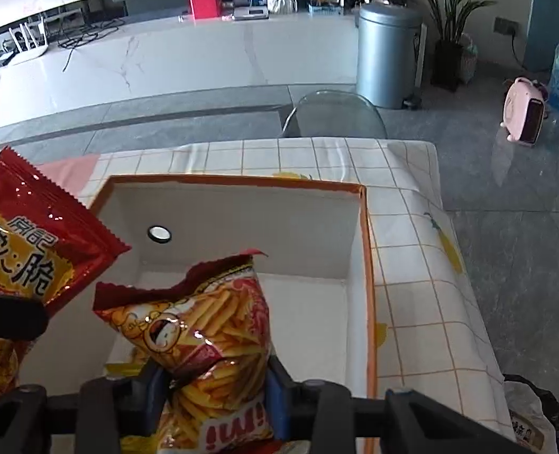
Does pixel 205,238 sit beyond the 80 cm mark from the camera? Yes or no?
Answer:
No
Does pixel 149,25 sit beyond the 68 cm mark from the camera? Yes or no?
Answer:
Yes
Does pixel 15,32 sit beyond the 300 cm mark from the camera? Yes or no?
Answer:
No
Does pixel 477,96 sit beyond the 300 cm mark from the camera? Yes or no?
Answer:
No
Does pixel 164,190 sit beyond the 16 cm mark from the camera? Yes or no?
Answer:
Yes
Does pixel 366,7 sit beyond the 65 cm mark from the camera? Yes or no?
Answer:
Yes
